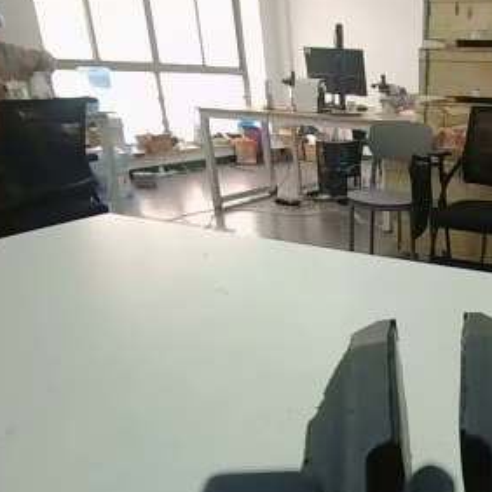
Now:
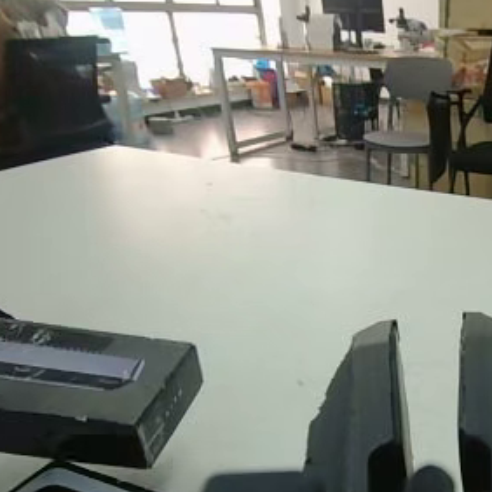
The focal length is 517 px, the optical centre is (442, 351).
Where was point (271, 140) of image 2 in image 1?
[255, 195]
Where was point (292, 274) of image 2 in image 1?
[288, 355]
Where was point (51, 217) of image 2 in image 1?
[46, 292]
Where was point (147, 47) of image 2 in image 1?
[133, 105]
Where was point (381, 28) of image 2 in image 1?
[363, 92]
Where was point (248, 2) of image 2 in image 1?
[234, 64]
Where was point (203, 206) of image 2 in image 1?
[197, 281]
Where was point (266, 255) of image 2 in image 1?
[261, 334]
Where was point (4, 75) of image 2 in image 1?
out of view
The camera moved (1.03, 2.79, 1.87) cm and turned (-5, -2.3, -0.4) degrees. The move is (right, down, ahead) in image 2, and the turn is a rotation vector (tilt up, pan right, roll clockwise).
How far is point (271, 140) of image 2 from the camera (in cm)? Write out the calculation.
Same point in image 1: (255, 195)
Lens distortion: small
With the camera's turn undone = (255, 195) rotated by (5, 2.3, 0.4) degrees = (274, 146)
Parallax in y = 146 − 140 = 6 px, too small to triangulate
Estimated depth ≈ 395.7 cm
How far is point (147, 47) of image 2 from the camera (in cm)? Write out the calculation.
Same point in image 1: (133, 105)
Lens distortion: small
With the camera's turn undone = (133, 105) rotated by (5, 2.3, 0.4) degrees = (149, 52)
Parallax in y = 52 − 47 = 5 px, too small to triangulate
Estimated depth ≈ 399.7 cm
